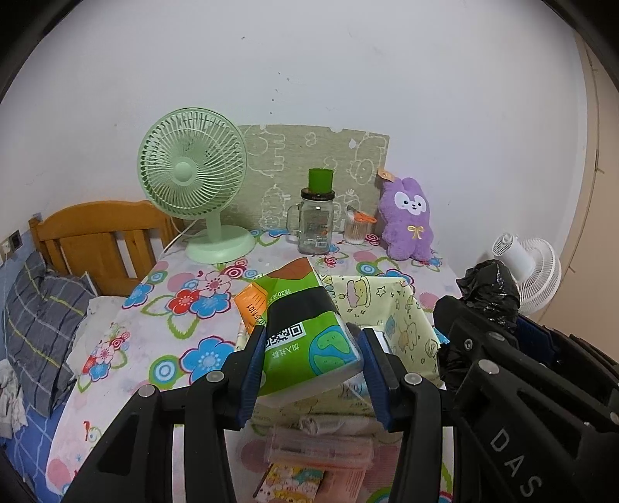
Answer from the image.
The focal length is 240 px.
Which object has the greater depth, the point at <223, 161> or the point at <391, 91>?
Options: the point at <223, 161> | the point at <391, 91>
the point at <391, 91>
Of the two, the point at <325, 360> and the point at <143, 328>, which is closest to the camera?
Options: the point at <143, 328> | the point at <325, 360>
the point at <325, 360>
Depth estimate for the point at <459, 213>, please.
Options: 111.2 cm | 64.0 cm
64.0 cm
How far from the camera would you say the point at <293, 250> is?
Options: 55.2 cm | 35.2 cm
55.2 cm
